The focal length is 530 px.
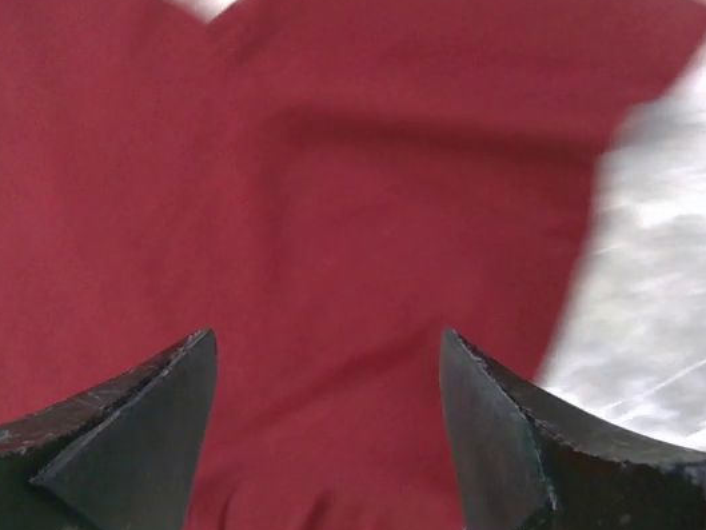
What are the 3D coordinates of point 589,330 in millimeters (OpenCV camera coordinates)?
(103, 28, 228)

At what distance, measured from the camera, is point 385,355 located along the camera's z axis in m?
0.256

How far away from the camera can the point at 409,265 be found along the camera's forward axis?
248 mm

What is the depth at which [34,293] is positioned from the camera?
32.4 cm

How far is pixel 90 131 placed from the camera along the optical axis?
0.975 feet

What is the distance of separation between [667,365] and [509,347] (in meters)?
0.064

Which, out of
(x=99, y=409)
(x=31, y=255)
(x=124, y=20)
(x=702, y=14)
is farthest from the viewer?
(x=31, y=255)

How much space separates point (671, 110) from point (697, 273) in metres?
0.066

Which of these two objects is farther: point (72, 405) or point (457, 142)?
point (457, 142)

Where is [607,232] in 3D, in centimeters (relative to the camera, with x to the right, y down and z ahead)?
(10.8, -1.3, 22.3)

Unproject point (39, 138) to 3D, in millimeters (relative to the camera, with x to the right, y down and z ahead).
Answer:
(-188, -76, 311)

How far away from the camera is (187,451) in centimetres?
12.1

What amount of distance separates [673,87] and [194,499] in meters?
0.315

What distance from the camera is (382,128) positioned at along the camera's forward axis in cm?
24.6

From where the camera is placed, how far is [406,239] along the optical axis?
0.812 ft

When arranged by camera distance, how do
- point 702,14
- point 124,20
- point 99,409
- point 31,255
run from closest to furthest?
1. point 99,409
2. point 702,14
3. point 124,20
4. point 31,255

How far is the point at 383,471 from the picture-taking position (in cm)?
26.2

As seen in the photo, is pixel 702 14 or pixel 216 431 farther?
pixel 216 431

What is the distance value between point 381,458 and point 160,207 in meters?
0.177

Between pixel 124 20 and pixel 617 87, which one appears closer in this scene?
pixel 617 87

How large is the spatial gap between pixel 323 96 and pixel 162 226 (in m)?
0.113

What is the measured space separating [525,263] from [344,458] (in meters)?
0.133

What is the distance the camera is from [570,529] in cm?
6.1
